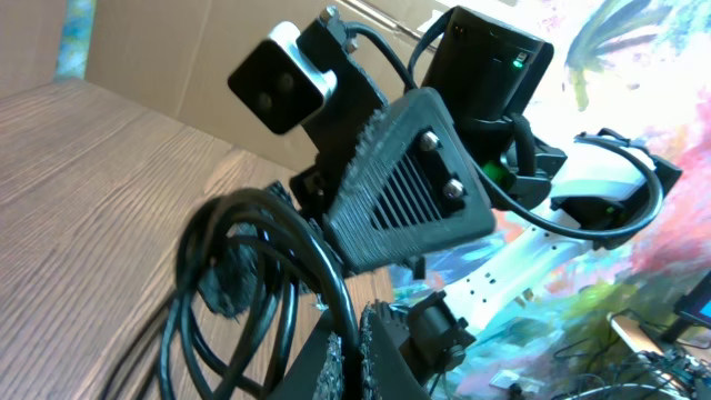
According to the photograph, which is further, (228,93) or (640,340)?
(640,340)

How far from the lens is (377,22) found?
0.801 metres

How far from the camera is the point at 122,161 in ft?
2.183

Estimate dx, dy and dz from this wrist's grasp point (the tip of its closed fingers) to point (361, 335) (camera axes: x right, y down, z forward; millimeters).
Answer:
(2, -4, -15)

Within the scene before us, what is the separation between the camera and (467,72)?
0.680 ft

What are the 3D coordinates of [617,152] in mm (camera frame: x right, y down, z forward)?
(270, -49, 371)

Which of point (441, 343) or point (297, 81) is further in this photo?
point (441, 343)

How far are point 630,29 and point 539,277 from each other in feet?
2.540

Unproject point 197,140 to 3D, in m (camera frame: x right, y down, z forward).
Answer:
(-0.377, -0.142, 0.852)

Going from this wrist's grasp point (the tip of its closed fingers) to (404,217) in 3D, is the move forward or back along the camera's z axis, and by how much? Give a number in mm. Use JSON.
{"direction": "forward", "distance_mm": 23}

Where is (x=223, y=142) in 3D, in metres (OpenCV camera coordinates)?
(-0.333, -0.145, 0.905)

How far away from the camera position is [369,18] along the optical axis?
2.610 feet

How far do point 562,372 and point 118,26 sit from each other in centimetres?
191.4

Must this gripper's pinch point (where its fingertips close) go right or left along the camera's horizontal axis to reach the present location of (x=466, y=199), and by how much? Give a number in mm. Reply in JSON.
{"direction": "right", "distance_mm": 41}

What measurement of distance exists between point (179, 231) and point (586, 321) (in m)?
1.452

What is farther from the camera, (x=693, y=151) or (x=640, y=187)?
(x=693, y=151)

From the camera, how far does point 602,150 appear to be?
1.186 ft

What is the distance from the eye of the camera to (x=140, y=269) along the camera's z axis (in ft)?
1.652

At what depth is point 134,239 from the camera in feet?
1.765

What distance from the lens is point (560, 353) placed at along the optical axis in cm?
144.8

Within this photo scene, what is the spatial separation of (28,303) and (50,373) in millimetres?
91

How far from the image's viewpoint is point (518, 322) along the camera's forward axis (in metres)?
1.343

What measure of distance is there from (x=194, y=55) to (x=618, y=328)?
1580 millimetres

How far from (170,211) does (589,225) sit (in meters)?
0.633

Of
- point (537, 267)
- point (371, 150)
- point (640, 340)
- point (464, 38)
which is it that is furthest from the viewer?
point (640, 340)

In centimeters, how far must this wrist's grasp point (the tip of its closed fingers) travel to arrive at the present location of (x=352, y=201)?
3.6

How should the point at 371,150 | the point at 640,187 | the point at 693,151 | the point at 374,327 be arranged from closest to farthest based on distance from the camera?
the point at 374,327
the point at 371,150
the point at 640,187
the point at 693,151
